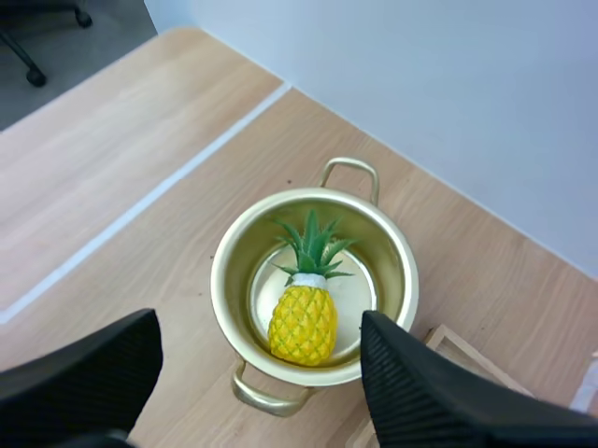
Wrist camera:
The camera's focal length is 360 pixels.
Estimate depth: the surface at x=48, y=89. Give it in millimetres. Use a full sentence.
From the viewpoint of this photo, the surface at x=48, y=89 is 1467 millimetres away.
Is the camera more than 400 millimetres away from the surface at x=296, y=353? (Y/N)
N
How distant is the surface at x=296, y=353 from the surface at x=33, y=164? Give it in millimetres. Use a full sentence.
The estimated distance from the surface at x=296, y=353 to the surface at x=33, y=164 is 400 millimetres.
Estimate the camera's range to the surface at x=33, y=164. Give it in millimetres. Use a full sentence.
The surface at x=33, y=164 appears at a camera distance of 435 millimetres.
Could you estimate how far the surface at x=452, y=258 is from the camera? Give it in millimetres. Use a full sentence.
The z-distance from the camera to the surface at x=452, y=258 is 370 millimetres.
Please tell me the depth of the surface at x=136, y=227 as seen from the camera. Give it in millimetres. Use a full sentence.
The image puts the surface at x=136, y=227 at a depth of 393 millimetres.
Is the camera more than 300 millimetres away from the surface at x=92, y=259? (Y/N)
Y
